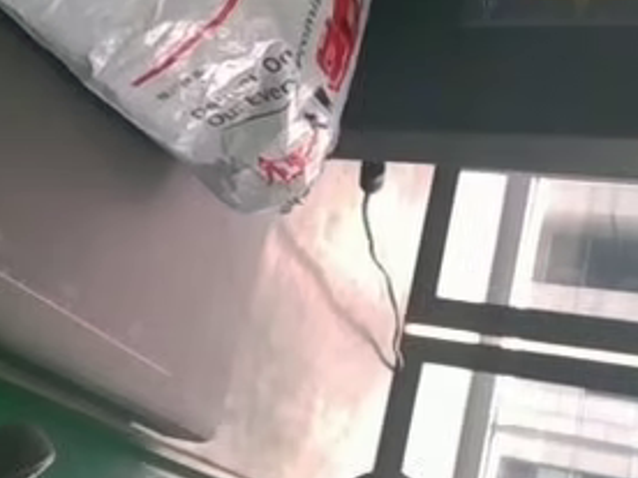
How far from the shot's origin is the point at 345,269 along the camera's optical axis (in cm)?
71.2

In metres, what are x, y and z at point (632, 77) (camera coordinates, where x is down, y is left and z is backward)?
(-0.068, -0.129, -0.445)

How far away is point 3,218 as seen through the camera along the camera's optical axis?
0.322 metres

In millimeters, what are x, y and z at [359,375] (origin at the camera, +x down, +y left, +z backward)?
(103, -28, -768)

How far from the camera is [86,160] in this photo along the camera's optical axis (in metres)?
0.363

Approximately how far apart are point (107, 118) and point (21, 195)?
0.057 m

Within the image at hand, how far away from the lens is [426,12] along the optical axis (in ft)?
1.592

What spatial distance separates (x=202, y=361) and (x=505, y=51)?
196 millimetres

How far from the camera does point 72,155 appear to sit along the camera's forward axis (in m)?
0.355

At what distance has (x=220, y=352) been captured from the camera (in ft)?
1.562

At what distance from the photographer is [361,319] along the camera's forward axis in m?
0.753

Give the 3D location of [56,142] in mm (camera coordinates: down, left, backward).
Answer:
(-35, 94, -345)

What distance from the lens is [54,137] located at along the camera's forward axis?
1.125 ft

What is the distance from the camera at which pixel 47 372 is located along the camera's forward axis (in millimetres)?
369
